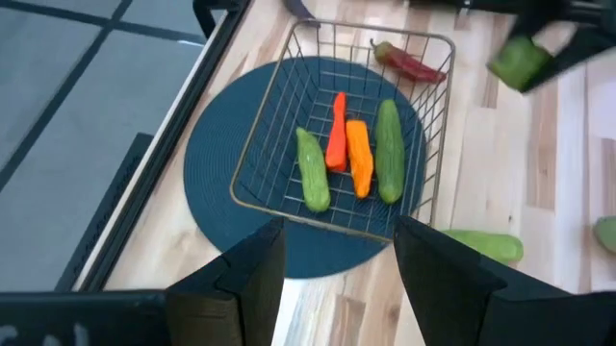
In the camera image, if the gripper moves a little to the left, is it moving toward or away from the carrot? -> away from
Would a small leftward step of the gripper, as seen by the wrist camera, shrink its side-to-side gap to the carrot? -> no
